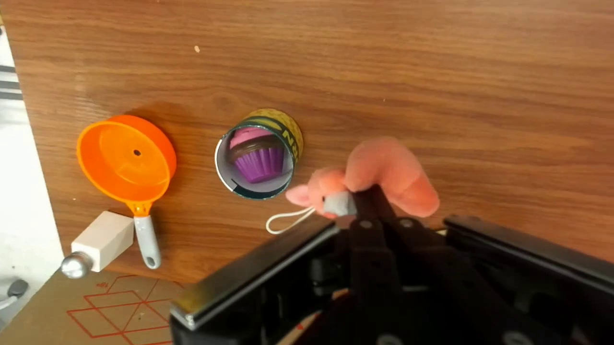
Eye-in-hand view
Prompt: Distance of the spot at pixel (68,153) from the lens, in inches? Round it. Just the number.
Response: 14

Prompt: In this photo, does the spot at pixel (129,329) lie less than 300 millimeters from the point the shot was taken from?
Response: nope

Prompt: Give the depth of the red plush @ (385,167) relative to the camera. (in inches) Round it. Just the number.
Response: 7

